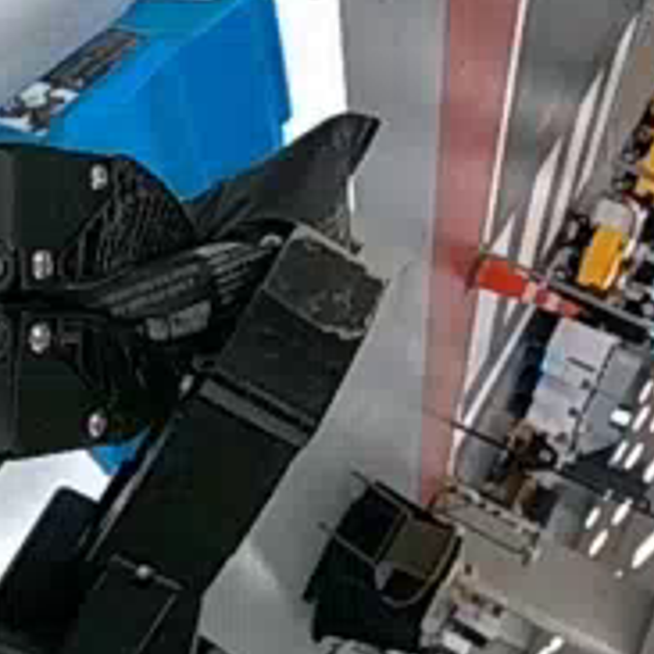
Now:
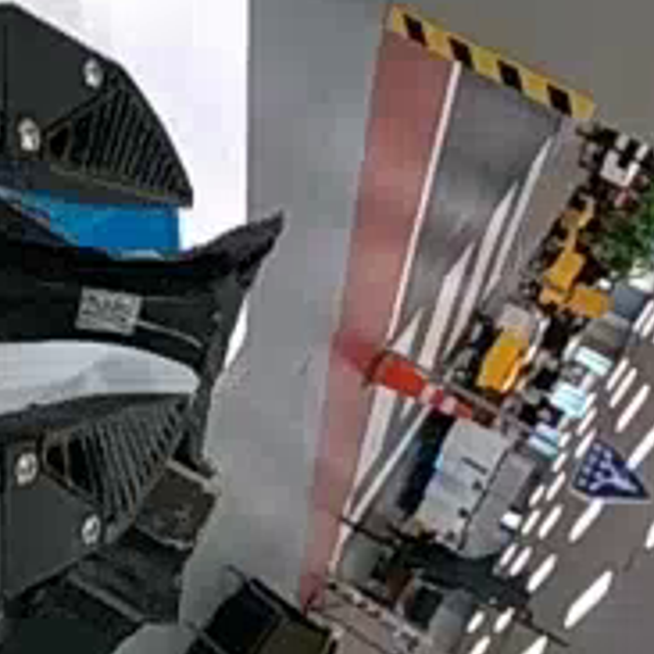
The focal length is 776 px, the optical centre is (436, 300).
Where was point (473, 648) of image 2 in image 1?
[593, 542]
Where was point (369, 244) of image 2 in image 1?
[458, 145]
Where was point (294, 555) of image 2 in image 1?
[412, 459]
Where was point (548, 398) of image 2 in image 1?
[651, 293]
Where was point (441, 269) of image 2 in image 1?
[531, 167]
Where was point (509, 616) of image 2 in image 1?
[627, 507]
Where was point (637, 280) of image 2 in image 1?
out of view
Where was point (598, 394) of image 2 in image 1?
out of view
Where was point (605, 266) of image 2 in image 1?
out of view
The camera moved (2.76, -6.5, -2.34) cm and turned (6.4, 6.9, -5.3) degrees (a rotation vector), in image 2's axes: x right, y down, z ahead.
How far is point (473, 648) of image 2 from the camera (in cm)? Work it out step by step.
In image 1: (593, 542)
Lens distortion: small
With the camera's turn undone = (593, 542) rotated by (-6.4, -6.9, 5.3) degrees = (475, 646)
Shift in x = 475 - 473 = 2 px, too small to triangulate
Estimated depth ≈ 770.8 cm
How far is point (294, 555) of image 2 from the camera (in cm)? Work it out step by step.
In image 1: (412, 459)
Lens distortion: small
With the camera's turn undone = (412, 459) rotated by (-6.4, -6.9, 5.3) degrees = (296, 547)
Shift in y = 547 - 555 = -8 px, too small to triangulate
Estimated depth ≈ 584.2 cm
